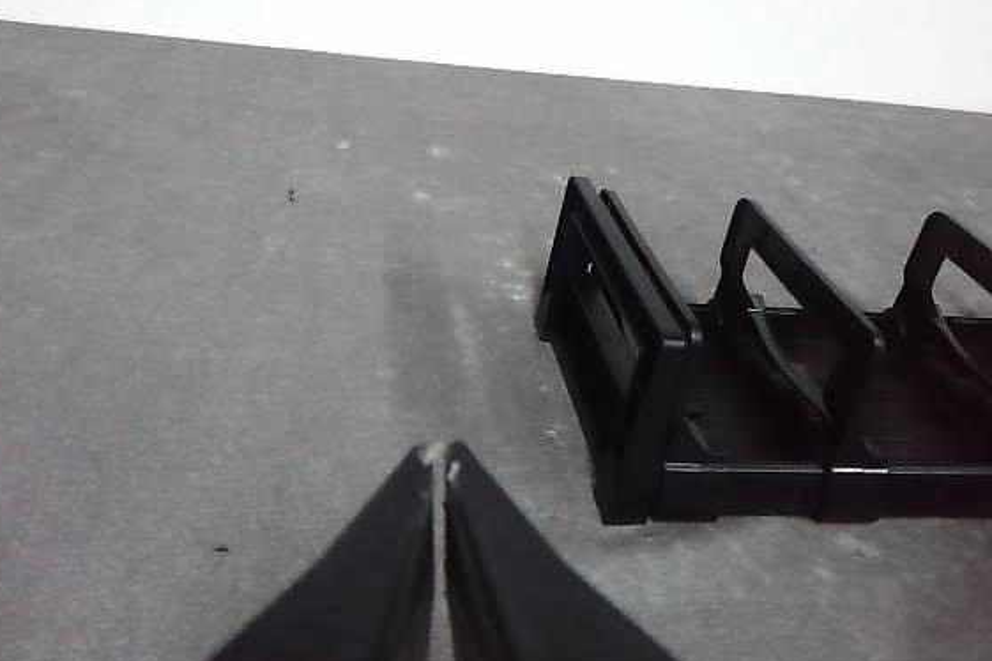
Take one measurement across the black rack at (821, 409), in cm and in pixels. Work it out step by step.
Physical span ~ 12.0 cm
Edge pixels: (763, 211), (763, 513)
Span in pixels = 513 - 211 = 302 px
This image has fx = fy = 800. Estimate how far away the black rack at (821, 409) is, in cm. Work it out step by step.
Depth = focal length * physical span / span in pixels = 800 * 12.0 / 302 = 31.8 cm
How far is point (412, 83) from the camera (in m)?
0.663
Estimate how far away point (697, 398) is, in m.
0.339
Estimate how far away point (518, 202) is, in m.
0.495
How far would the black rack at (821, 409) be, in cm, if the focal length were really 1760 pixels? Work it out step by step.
Depth = focal length * physical span / span in pixels = 1760 * 12.0 / 302 = 69.9 cm
